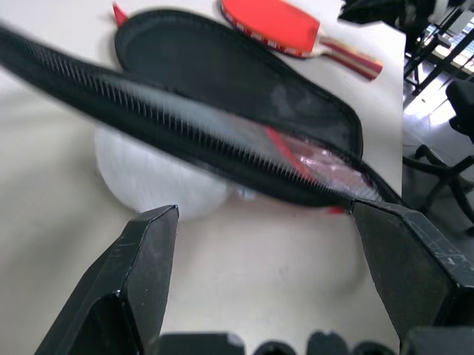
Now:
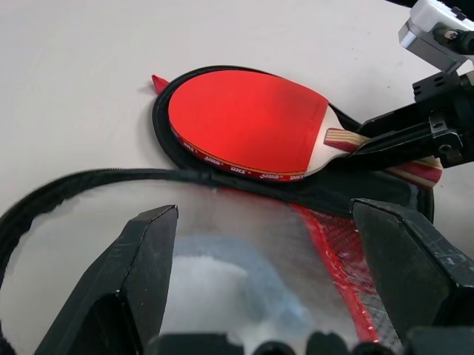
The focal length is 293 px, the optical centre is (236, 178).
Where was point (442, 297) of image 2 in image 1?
on the gripper
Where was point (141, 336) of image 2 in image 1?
on the gripper
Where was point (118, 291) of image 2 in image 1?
on the gripper
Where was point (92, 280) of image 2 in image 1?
on the gripper
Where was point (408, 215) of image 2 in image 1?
on the gripper
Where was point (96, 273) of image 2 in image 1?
on the gripper
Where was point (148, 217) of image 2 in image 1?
on the gripper
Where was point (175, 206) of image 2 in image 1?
on the gripper
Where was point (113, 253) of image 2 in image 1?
on the gripper
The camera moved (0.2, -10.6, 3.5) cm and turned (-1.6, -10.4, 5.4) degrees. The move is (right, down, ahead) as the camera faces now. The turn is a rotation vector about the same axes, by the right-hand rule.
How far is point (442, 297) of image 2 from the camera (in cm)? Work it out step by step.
Match in image 1: it moves with the camera, so can't triangulate
Depth ≈ 6.0 cm
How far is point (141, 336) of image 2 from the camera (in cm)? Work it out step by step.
Match in image 1: it moves with the camera, so can't triangulate
Depth ≈ 6.5 cm
